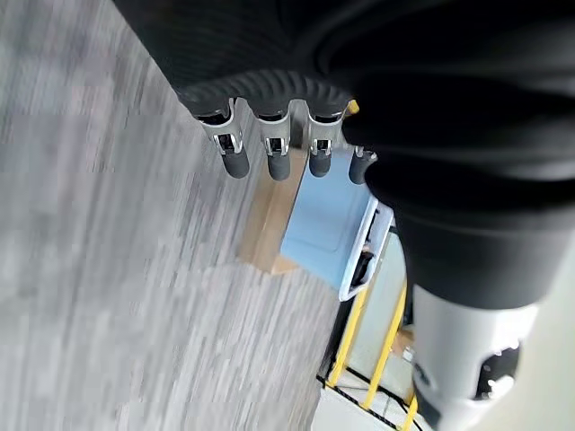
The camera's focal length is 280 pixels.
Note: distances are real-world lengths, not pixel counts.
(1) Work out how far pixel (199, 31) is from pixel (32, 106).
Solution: 48.4 centimeters
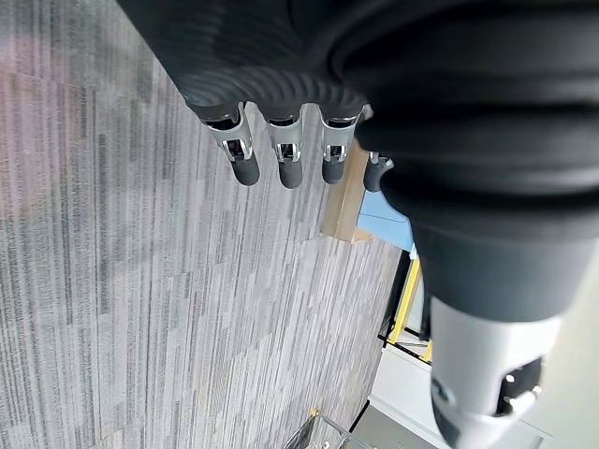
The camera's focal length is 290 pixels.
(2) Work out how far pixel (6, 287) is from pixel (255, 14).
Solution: 60.8 centimeters
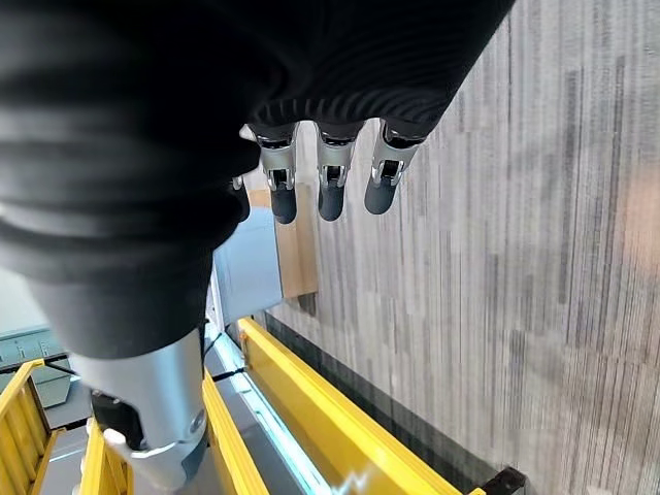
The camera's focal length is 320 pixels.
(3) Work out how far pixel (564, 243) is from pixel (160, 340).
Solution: 62.7 centimeters
